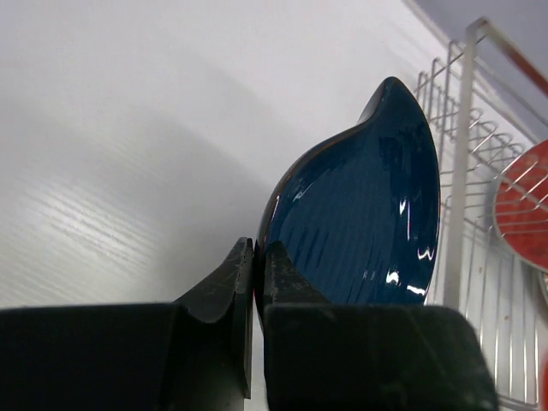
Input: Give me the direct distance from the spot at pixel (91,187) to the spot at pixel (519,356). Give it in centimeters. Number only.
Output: 57.0
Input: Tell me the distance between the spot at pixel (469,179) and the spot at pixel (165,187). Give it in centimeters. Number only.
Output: 44.5
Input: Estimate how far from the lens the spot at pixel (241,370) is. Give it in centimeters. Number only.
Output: 9.2
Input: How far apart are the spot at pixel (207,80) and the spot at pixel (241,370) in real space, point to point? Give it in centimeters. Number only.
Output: 28.9
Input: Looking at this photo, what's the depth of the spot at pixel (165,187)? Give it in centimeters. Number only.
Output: 27.7
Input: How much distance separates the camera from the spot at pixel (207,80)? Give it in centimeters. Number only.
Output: 32.0
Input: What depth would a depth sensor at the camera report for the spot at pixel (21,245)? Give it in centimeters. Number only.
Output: 22.1
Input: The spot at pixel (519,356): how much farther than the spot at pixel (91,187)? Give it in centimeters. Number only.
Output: 21.5
